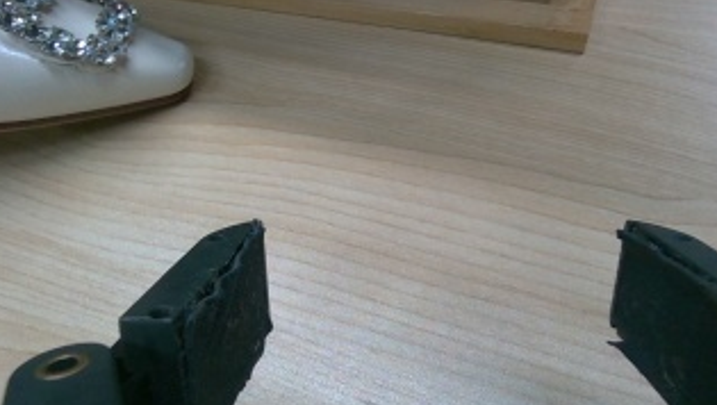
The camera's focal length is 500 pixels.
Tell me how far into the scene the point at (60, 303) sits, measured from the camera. 16.2 centimeters
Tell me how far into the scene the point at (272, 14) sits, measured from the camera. 26.1 centimeters
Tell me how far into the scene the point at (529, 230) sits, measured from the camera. 15.2 centimeters
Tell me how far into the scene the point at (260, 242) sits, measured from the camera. 9.3 centimeters
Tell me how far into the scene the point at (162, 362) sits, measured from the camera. 6.5 centimeters
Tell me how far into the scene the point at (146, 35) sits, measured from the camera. 21.3 centimeters
